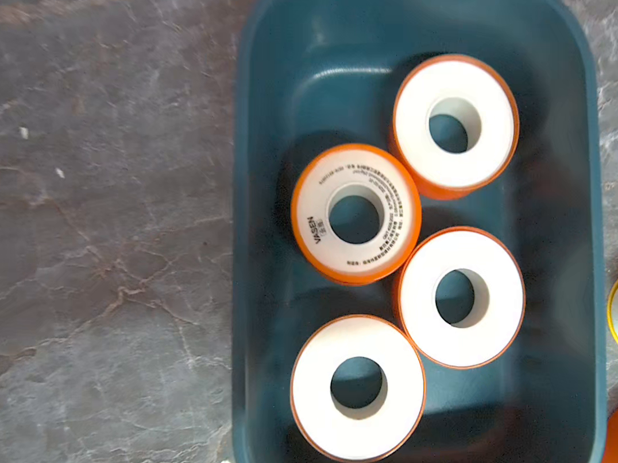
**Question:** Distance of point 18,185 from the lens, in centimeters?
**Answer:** 24.7 centimeters

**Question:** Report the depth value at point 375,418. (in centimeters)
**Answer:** 18.9 centimeters

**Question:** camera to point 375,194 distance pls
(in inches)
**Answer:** 8.3 inches

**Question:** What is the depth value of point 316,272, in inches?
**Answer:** 8.9 inches

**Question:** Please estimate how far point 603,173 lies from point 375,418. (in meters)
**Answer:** 0.205 meters

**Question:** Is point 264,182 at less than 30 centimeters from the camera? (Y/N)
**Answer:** Y

